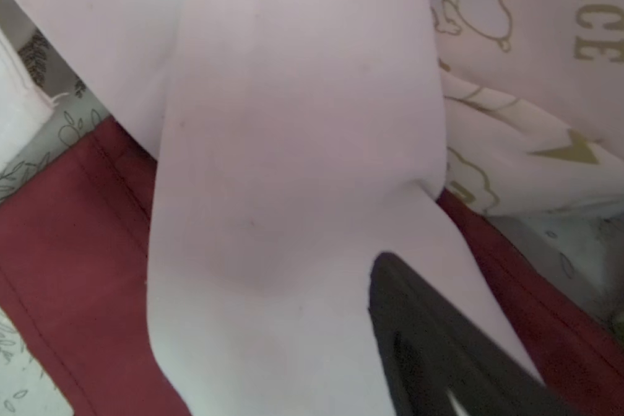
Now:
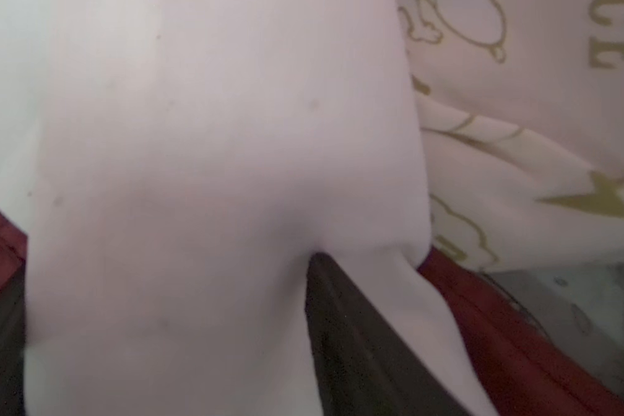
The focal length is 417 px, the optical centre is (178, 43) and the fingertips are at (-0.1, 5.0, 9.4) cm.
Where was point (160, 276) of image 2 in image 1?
[247, 184]
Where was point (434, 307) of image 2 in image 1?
[448, 234]
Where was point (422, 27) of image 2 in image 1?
[445, 23]
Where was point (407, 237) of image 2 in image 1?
[427, 175]
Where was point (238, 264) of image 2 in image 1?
[303, 180]
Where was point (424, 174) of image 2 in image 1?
[444, 130]
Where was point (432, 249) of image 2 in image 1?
[446, 190]
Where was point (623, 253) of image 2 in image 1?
[593, 196]
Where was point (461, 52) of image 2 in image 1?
[475, 43]
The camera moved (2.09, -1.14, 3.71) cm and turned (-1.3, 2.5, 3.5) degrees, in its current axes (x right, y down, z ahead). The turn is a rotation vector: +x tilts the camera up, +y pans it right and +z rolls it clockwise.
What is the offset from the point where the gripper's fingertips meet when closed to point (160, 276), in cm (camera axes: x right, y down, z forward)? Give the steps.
In image 1: (247, 184)
Lens distortion: small
Corrected for the turn = (247, 184) rotated by (1.3, -2.5, -3.5) degrees = (236, 169)
Disparity in y = 169 - 276 = -107 px
Pixels from centre = 169 - 43 = 126 px
Depth = (focal length · move down - pixels from centre · move ahead) / disparity = (417 · (-1.14) - 126 · 3.71) / (-107) = (-475.38 - 467.46) / (-107) = -942.84 / (-107) = 8.8 cm
Right of the camera ≈ -0.4 cm
Down from the camera ≈ 4.6 cm
From the fingertips = (right, down, depth) - fingertips = (-0.4, 4.6, 8.8) - (-0.1, 5.0, 9.4) = (-0.3, -0.4, -0.6) cm
If I closed now, would that point be between the fingertips? yes
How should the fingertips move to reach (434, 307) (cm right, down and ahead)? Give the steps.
In image 1: (448, 234)
Lens distortion: small
Corrected for the turn = (448, 234) rotated by (1.3, -2.5, -3.5) degrees = (431, 202)
Disparity in y = 202 - 307 = -105 px
Pixels from centre = 202 - 43 = 159 px
Depth = (focal length · move down - pixels from centre · move ahead) / disparity = (417 · (-1.14) - 159 · 3.71) / (-105) = (-475.38 - 589.89) / (-105) = -1065.27 / (-105) = 10.1 cm
Right of the camera ≈ 6.2 cm
Down from the camera ≈ 6.0 cm
From the fingertips = (right, down, depth) - fingertips = (6.2, 6.0, 10.1) - (-0.1, 5.0, 9.4) = (6.3, 1.0, 0.7) cm
If I closed now, would that point be between the fingertips? no
